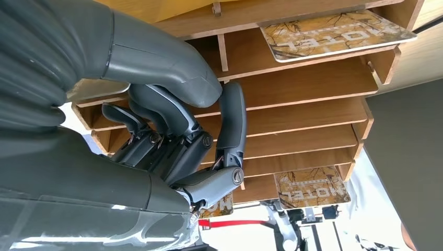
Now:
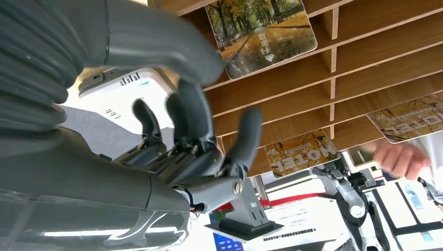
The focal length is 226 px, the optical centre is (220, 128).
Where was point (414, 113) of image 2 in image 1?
[312, 182]
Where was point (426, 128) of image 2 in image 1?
[314, 200]
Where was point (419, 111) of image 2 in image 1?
[316, 181]
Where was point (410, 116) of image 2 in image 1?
[307, 184]
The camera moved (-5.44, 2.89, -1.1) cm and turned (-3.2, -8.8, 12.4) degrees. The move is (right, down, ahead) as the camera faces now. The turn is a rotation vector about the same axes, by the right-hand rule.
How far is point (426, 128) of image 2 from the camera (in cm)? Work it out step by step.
In image 1: (314, 200)
Lens distortion: small
Corrected for the turn = (314, 200) rotated by (3.2, 8.8, -12.4) degrees = (369, 165)
Parallax in x = 369 - 426 = -57 px
Pixels from centre = 369 - 220 = 149 px
Depth = (focal length · move right - pixels from centre · move ahead) / parallax = (226 · (-5.44) - 149 · (-1.1)) / (-57) = (-1229.44 - (-163.9)) / (-57) = -1065.54 / (-57) = 18.7 cm
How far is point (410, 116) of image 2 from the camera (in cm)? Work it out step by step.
In image 1: (307, 184)
Lens distortion: small
Corrected for the turn = (307, 184) rotated by (3.2, 8.8, -12.4) degrees = (358, 150)
Parallax in x = 358 - 410 = -52 px
Pixels from centre = 358 - 220 = 138 px
Depth = (focal length · move right - pixels from centre · move ahead) / parallax = (226 · (-5.44) - 138 · (-1.1)) / (-52) = (-1229.44 - (-151.8)) / (-52) = -1077.64 / (-52) = 20.7 cm
